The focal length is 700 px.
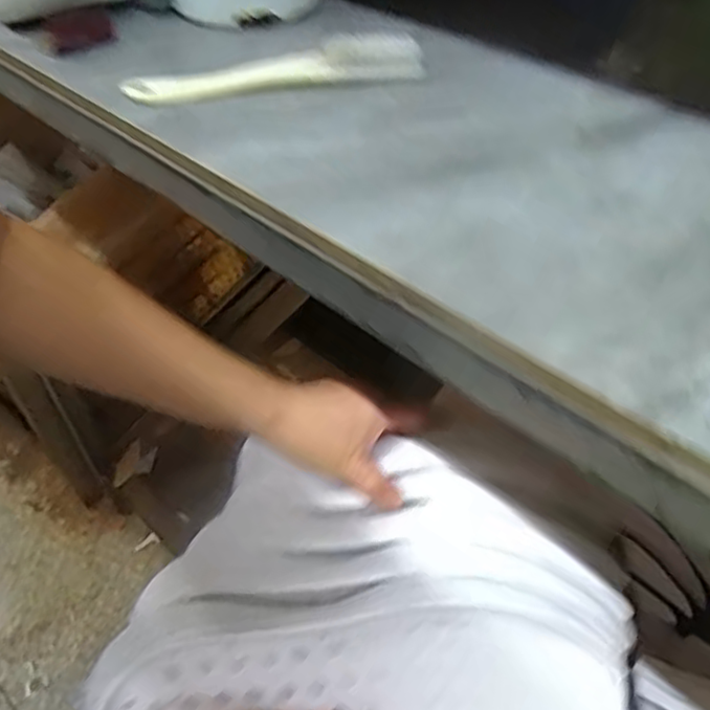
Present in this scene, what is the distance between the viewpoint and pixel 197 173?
1.146 ft

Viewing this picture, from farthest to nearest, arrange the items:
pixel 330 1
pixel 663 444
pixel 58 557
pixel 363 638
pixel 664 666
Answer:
pixel 58 557 > pixel 664 666 > pixel 330 1 > pixel 363 638 > pixel 663 444

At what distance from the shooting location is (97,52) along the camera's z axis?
42.6 cm

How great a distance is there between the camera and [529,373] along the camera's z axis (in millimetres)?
253

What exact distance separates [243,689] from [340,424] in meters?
0.170

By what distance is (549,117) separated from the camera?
36.0cm

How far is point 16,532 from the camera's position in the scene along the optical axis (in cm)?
128.4

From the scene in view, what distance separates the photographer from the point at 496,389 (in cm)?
27.0

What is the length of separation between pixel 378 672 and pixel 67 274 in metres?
0.296

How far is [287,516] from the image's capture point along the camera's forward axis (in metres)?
0.478

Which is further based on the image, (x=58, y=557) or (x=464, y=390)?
(x=58, y=557)

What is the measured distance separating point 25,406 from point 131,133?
83.3cm

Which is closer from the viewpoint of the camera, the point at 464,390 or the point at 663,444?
the point at 663,444

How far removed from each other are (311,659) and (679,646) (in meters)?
0.502

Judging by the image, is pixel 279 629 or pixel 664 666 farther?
pixel 664 666

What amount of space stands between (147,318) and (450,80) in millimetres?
230

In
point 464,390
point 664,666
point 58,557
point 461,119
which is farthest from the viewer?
point 58,557

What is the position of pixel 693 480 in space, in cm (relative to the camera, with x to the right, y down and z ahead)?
(11.0, 4.1, 22.7)

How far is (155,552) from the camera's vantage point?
1242mm

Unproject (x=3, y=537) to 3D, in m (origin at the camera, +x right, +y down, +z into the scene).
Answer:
(-0.645, 0.336, 1.281)

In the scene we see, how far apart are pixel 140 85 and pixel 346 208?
0.166 metres

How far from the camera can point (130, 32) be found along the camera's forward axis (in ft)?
1.482

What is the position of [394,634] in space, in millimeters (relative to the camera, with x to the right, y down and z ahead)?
(23, 161, 402)
